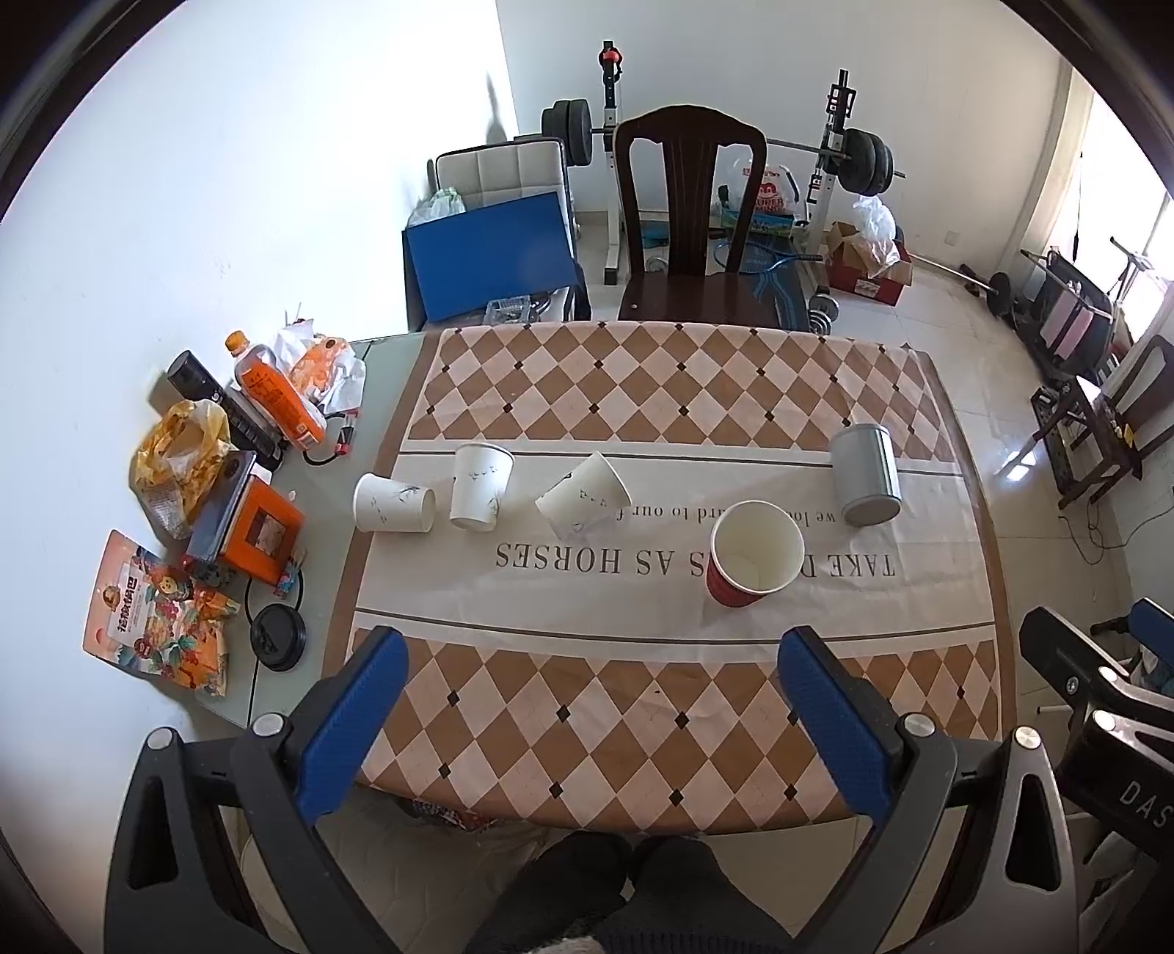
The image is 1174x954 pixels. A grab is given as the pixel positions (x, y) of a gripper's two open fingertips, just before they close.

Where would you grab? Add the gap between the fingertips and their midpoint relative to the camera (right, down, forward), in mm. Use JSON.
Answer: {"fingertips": [[564, 472], [610, 525]], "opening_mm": 88, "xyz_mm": [-3, 1, 505]}

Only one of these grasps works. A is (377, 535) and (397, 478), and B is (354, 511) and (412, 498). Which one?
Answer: A

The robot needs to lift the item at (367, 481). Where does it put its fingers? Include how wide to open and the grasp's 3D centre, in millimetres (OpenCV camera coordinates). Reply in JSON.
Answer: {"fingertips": [[384, 536], [402, 478]], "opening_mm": 81, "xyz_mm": [-243, 11, 522]}

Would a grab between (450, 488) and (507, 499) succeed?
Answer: Yes

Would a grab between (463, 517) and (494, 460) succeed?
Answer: No

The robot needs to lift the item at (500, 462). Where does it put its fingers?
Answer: [[449, 481], [508, 494]]

